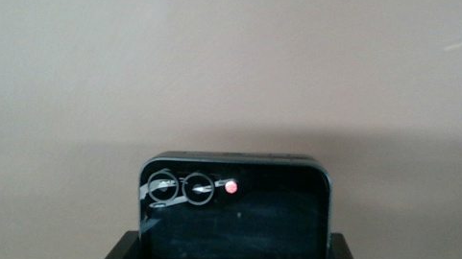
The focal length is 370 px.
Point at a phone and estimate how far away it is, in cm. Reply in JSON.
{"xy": [234, 223], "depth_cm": 13.6}
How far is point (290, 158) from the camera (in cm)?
14.0
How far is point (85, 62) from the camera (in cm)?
23.7
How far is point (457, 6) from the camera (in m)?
0.24
